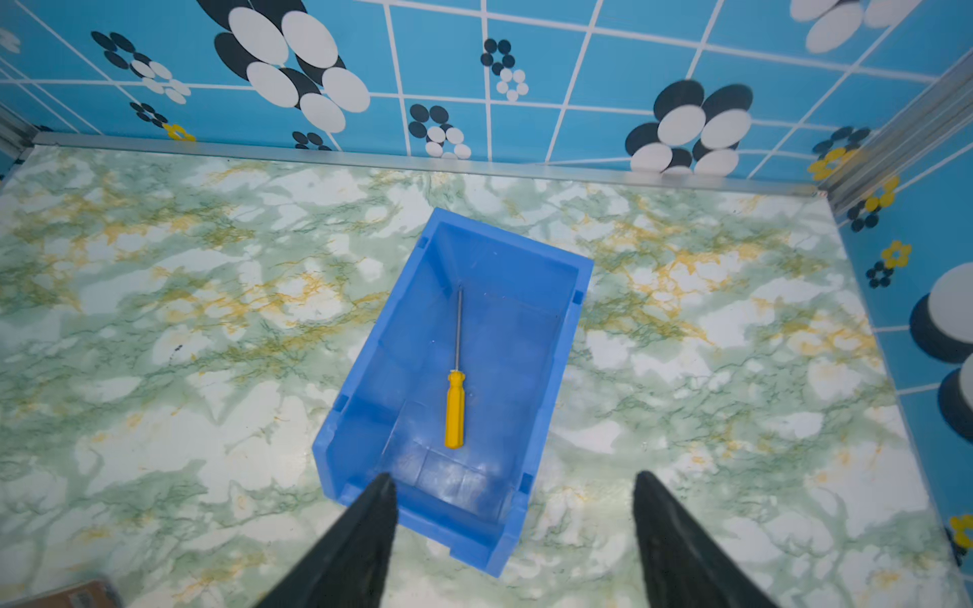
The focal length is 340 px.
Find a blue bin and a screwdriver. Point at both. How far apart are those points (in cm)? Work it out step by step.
Blue bin: pixel (464, 490), depth ≈ 33.0 cm
Screwdriver: pixel (457, 395), depth ≈ 34.6 cm
Difference across the image ≈ 8.2 cm
Depth difference = 34.6 − 33.0 = 1.6 cm
Distance = √(difference across the image² + depth difference²) = √(8.2² + 1.6²) = 8.4 cm
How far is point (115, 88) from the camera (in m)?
0.45
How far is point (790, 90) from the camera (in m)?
0.40
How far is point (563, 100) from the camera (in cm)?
42.7
